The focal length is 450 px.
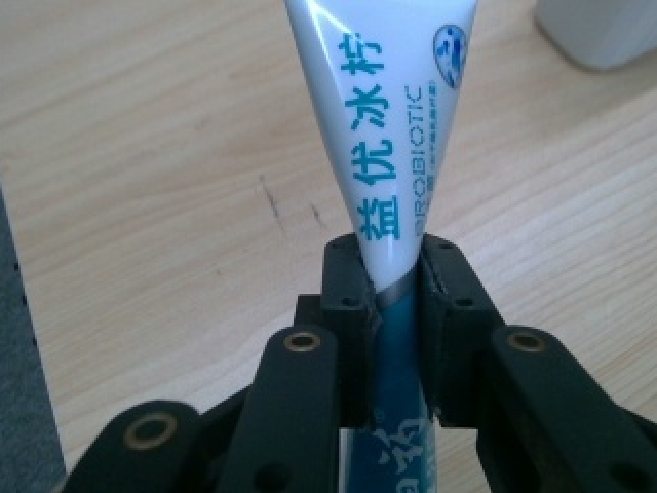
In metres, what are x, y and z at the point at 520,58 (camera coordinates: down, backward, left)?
(-0.120, -0.278, -0.122)

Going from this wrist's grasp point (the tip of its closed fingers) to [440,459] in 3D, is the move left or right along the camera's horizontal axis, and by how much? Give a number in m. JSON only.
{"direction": "right", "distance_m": 0.039}

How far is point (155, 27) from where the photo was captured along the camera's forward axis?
0.326m

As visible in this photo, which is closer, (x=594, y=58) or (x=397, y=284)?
(x=397, y=284)

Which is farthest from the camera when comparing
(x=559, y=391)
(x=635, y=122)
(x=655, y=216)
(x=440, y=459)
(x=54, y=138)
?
(x=54, y=138)

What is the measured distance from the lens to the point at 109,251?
26.6 cm

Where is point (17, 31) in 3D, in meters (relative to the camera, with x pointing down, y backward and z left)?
(-0.162, -0.342, 0.235)

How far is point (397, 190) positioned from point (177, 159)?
0.236 m

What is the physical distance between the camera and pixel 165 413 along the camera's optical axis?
0.204 ft

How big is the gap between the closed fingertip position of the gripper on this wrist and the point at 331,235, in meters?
0.142

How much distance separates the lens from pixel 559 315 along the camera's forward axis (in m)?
0.221

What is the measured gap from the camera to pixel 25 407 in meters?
0.889

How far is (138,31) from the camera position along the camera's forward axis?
1.070 ft

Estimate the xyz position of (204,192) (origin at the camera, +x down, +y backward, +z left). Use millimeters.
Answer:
(-33, -273, 75)

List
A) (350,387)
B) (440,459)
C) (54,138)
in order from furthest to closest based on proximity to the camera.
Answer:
1. (54,138)
2. (440,459)
3. (350,387)

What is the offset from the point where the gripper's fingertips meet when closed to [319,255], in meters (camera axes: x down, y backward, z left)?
(-0.002, -0.136, 0.018)

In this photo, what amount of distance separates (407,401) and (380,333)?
1.6 centimetres

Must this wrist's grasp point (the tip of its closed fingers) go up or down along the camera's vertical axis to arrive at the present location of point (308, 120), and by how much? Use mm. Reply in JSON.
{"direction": "up", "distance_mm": 87}

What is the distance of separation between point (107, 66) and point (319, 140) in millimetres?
168

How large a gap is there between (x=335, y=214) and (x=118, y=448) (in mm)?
209

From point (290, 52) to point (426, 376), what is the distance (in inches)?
10.60

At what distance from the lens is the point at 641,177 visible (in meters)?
0.242

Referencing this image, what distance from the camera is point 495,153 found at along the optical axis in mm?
258

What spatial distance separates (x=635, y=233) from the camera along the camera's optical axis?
0.231m

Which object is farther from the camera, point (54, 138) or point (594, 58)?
point (54, 138)

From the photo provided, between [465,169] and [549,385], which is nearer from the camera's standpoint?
[549,385]

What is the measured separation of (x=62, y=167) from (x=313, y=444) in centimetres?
30.4
